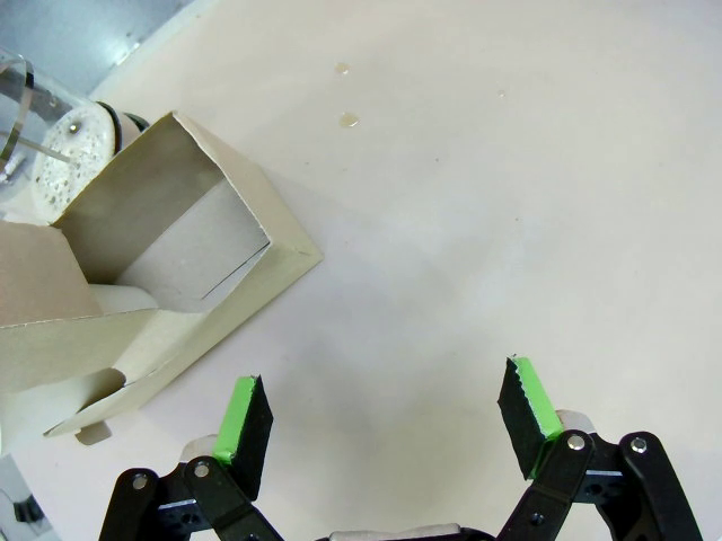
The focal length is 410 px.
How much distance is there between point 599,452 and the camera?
0.284ft

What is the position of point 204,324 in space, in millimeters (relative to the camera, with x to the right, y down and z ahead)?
(-79, 24, 197)

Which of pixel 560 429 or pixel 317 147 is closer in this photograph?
pixel 560 429

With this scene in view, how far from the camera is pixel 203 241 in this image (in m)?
0.26

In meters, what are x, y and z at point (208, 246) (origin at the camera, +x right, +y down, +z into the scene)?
(-0.102, -0.020, 0.260)

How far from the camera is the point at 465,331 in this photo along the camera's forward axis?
234 millimetres

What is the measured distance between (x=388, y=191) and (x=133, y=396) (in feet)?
0.67

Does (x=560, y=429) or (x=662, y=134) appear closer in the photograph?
(x=560, y=429)

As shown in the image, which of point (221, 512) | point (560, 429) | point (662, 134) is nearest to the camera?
point (221, 512)

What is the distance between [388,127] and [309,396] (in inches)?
6.90

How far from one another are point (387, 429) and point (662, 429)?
19.1cm

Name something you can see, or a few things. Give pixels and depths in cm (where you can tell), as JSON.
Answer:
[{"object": "press", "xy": [38, 136]}, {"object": "carrier", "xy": [191, 242], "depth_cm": 26.2}]

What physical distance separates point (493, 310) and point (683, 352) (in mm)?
144

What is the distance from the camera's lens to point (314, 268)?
0.25m

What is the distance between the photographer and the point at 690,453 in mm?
204

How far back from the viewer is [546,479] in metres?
0.08

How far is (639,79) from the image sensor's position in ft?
0.74

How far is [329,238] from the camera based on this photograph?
249mm
